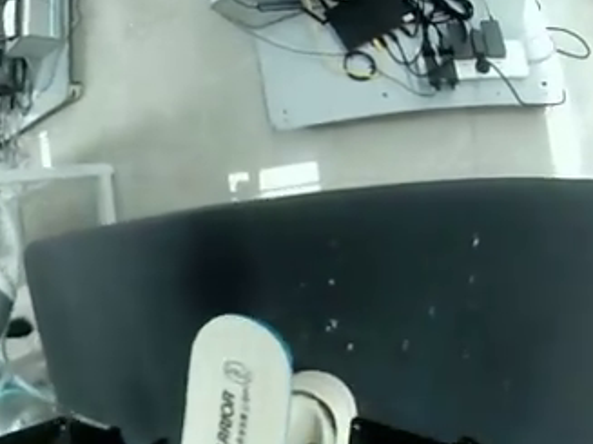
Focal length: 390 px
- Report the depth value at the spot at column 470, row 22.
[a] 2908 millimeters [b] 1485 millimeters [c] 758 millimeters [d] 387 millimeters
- c
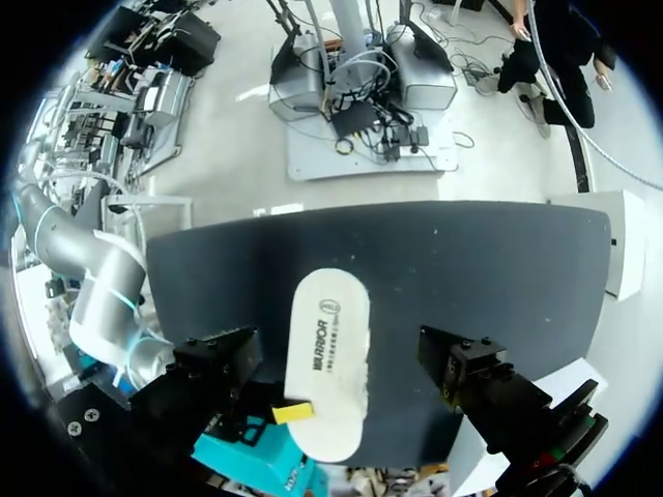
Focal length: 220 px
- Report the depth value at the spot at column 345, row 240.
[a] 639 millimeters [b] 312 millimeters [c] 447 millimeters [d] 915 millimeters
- b
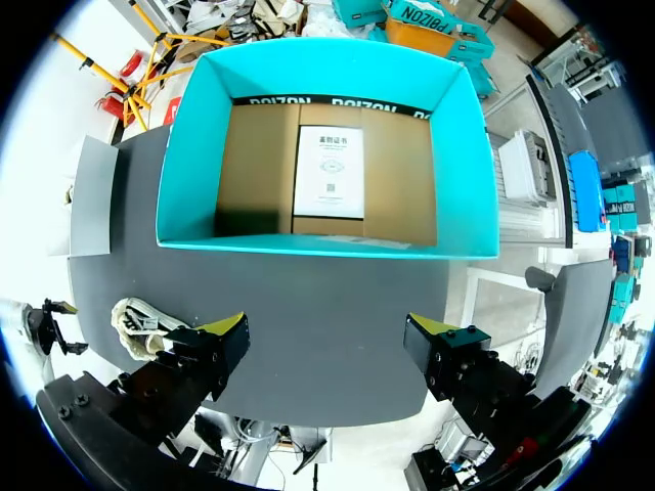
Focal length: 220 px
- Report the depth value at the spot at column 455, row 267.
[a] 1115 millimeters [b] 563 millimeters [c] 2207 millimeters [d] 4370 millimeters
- a
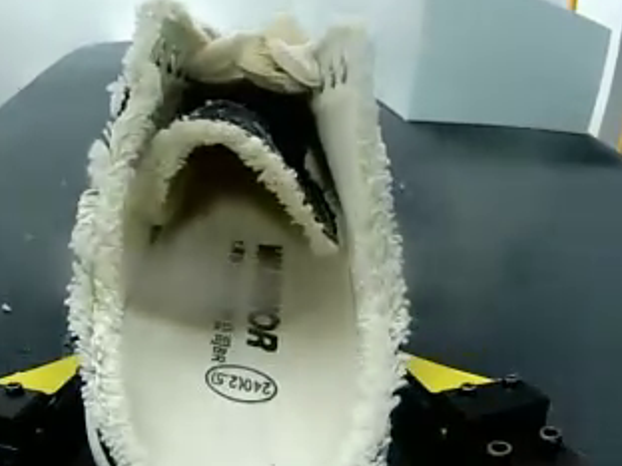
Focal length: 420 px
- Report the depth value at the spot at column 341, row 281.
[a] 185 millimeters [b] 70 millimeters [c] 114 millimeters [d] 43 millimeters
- c
